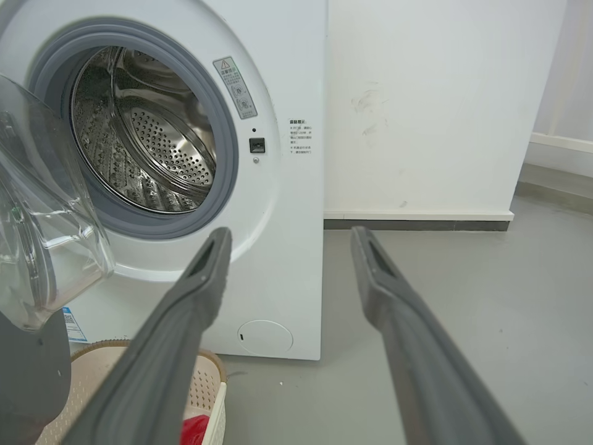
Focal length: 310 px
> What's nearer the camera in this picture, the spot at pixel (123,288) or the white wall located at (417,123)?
spot at pixel (123,288)
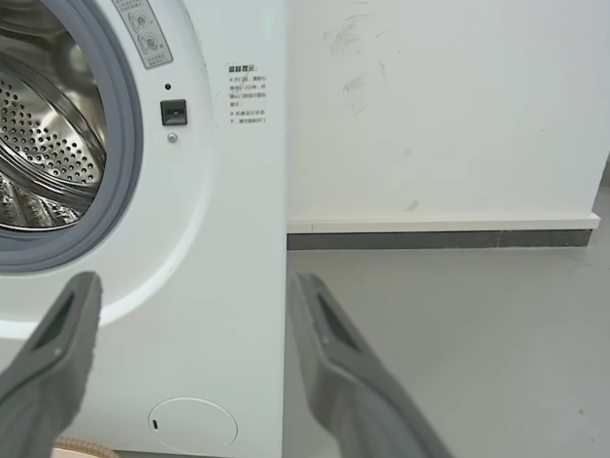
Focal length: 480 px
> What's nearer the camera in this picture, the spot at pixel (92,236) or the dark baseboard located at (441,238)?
spot at pixel (92,236)
